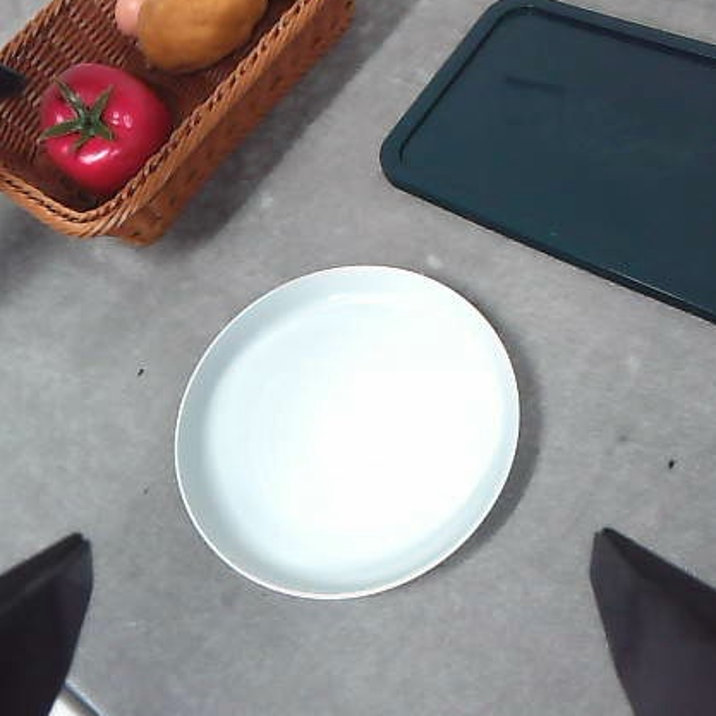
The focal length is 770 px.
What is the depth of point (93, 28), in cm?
56.4
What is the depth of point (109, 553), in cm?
42.5
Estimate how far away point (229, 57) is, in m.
0.55
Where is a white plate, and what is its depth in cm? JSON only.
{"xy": [351, 426], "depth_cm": 41.6}
